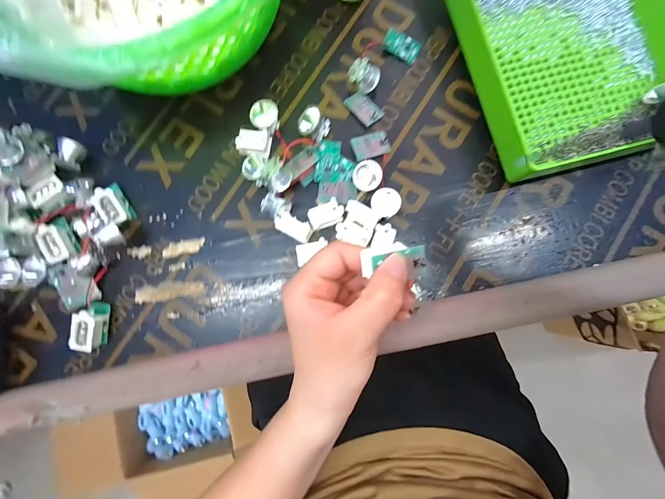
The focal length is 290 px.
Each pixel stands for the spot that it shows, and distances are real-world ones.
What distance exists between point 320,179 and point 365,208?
47mm

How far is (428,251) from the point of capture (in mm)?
242

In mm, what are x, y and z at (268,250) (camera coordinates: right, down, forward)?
(-54, 1, 245)

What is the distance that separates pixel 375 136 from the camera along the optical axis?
25.0cm

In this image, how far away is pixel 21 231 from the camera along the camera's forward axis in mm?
225

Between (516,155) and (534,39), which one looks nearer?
(516,155)

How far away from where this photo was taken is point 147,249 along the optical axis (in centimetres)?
24.9

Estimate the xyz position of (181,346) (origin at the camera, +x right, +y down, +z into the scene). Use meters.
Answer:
(-0.124, 0.080, 0.237)

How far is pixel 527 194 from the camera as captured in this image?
0.246 meters

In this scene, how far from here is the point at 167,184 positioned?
25.6 cm

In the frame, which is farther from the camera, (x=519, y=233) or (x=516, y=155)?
(x=519, y=233)

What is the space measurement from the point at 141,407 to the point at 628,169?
109.7cm

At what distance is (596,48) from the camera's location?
0.243 m

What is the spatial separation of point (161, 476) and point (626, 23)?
118.5 cm

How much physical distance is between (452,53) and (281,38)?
0.158 m

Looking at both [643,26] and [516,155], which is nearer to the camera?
[516,155]

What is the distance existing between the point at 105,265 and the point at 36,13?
16.9 cm

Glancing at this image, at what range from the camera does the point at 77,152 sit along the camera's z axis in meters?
0.245

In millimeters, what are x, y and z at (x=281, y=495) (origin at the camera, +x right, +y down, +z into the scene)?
(-34, 166, 195)

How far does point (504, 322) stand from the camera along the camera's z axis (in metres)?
0.217

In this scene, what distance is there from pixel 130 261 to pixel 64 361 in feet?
0.312
